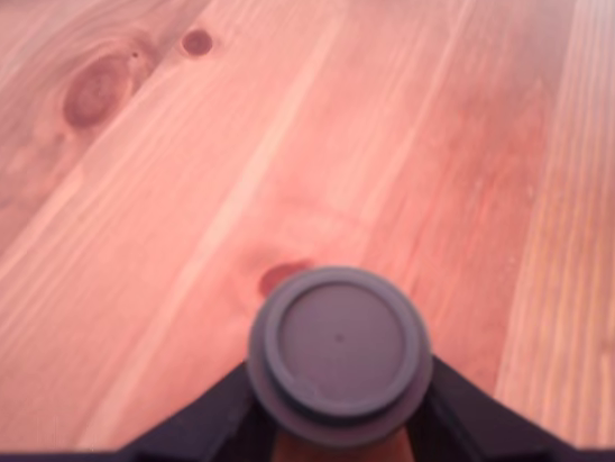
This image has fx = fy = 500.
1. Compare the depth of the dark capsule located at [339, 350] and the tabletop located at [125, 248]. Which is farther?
the tabletop
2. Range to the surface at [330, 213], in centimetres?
15.9 centimetres
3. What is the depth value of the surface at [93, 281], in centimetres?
14.1 centimetres
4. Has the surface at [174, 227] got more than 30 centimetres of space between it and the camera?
no
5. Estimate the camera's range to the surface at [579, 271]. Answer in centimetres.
15.7 centimetres
